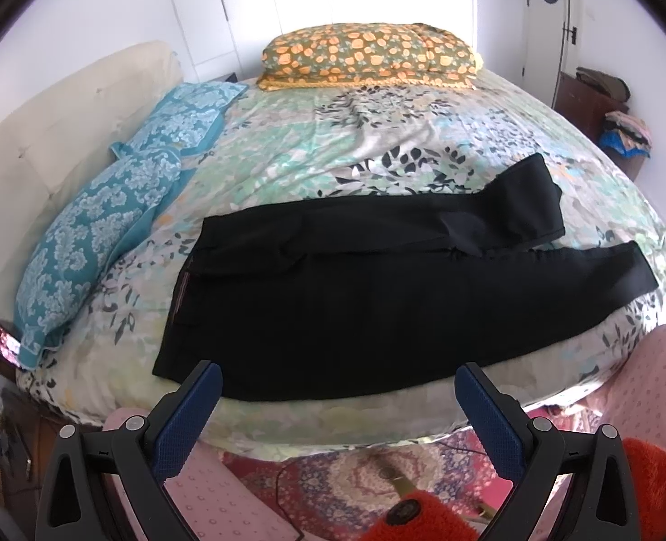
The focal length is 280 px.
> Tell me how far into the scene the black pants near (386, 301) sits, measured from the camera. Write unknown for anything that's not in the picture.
Close to 36.9 cm.
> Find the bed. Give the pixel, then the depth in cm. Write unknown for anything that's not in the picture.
(386, 133), 68.9 cm
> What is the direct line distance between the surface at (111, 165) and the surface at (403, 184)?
That's roughly 87.8 cm.
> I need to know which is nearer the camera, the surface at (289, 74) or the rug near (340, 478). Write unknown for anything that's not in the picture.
That would be the rug near (340, 478).
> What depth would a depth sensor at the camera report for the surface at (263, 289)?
Maybe 41.0 cm.
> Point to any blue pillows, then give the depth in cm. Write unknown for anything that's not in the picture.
(100, 224), 51.4 cm
